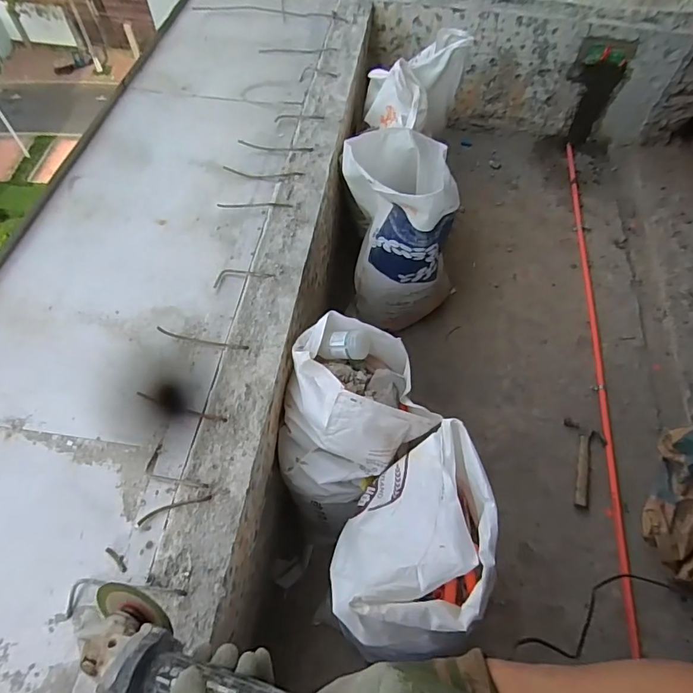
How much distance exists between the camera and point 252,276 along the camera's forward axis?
3.532ft

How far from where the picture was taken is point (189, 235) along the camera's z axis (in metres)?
1.151

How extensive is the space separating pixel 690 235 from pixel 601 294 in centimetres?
46.1

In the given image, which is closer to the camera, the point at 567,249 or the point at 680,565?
the point at 680,565

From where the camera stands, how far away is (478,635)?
3.915 feet

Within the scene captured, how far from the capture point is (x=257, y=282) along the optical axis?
3.502 feet

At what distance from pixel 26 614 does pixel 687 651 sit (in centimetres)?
153.2

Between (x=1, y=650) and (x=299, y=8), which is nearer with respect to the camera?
(x=1, y=650)

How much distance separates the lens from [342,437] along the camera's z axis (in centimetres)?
91.0

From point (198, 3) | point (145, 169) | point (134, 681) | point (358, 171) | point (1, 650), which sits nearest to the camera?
point (134, 681)

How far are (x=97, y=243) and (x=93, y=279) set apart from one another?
0.120 m

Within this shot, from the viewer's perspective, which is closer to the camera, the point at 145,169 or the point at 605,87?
the point at 145,169

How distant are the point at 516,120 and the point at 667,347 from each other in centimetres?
114.8

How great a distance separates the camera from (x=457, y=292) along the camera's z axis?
172.0 cm

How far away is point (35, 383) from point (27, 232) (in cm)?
45.1

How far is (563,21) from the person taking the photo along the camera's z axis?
66.48 inches

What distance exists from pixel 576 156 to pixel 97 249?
1.947 m

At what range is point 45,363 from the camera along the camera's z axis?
3.121 feet

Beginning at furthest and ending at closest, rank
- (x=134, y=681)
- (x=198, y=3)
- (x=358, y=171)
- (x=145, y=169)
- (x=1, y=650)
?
(x=198, y=3)
(x=145, y=169)
(x=358, y=171)
(x=1, y=650)
(x=134, y=681)

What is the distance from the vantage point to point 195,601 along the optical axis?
2.392 feet

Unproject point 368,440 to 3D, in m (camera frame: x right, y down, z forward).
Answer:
(0.045, 0.188, 0.912)

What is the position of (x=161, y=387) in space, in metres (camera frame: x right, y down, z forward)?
(-0.379, 0.083, 0.929)

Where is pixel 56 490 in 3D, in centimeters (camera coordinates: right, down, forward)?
(-52.5, 26.1, 82.1)
